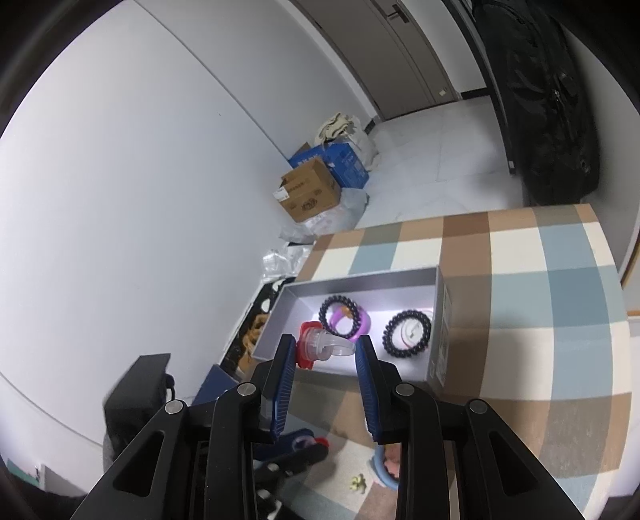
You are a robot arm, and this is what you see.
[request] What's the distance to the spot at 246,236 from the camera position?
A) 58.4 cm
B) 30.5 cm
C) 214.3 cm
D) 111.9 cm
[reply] D) 111.9 cm
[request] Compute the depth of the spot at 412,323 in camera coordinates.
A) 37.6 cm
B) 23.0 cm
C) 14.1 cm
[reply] B) 23.0 cm
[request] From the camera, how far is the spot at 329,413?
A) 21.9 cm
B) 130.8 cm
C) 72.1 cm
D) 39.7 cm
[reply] A) 21.9 cm
